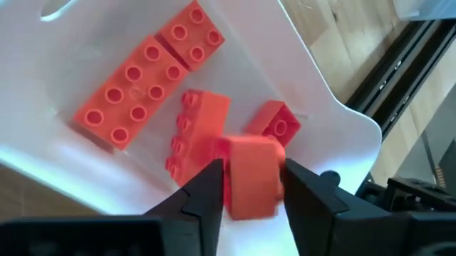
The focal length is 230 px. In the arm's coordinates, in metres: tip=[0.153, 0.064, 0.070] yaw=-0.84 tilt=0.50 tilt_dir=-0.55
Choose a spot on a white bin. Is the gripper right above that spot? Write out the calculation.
White bin: pixel (64, 50)
Spot straight below the gripper: (254, 168)
Error right in the image ~ -0.080 m
Error up in the image ~ 0.057 m
Image right, in the arm's axes = (cos(yaw), sin(yaw)) = (cos(-0.84), sin(-0.84)) = (0.667, -0.745)
Image up, in the arm's axes = (-sin(yaw), cos(yaw)) = (0.745, 0.667)
Move = error right * image right + error up * image up = -0.080 * (0.667, -0.745) + 0.057 * (0.745, 0.667) = (-0.011, 0.098) m
Target = tip + move = (0.153, 0.064) + (-0.011, 0.098) = (0.142, 0.162) m
Length of the move = sqrt((-0.011)**2 + 0.098**2) = 0.099 m
Lined up (within 0.02 m)? 0.099 >= 0.02, so no
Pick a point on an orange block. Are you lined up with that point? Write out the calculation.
Orange block: pixel (201, 117)
Spot straight below the gripper: (254, 168)
Error right in the image ~ -0.008 m
Error up in the image ~ 0.017 m
Image right, in the arm's axes = (cos(yaw), sin(yaw)) = (cos(-0.84), sin(-0.84)) = (0.667, -0.745)
Image up, in the arm's axes = (-sin(yaw), cos(yaw)) = (0.745, 0.667)
Move = error right * image right + error up * image up = -0.008 * (0.667, -0.745) + 0.017 * (0.745, 0.667) = (0.007, 0.017) m
Target = tip + move = (0.153, 0.064) + (0.007, 0.017) = (0.160, 0.081) m
Length of the move = sqrt(0.007**2 + 0.017**2) = 0.018 m
Lined up (within 0.02 m)? 0.018 < 0.02, so yes
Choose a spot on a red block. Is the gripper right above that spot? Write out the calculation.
Red block: pixel (274, 121)
Spot straight below the gripper: (254, 168)
Error right in the image ~ 0.062 m
Error up in the image ~ 0.005 m
Image right, in the arm's axes = (cos(yaw), sin(yaw)) = (cos(-0.84), sin(-0.84)) = (0.667, -0.745)
Image up, in the arm's axes = (-sin(yaw), cos(yaw)) = (0.745, 0.667)
Move = error right * image right + error up * image up = 0.062 * (0.667, -0.745) + 0.005 * (0.745, 0.667) = (0.045, -0.043) m
Target = tip + move = (0.153, 0.064) + (0.045, -0.043) = (0.198, 0.021) m
Length of the move = sqrt(0.045**2 + (-0.043)**2) = 0.062 m
Lined up (within 0.02 m)? 0.062 >= 0.02, so no
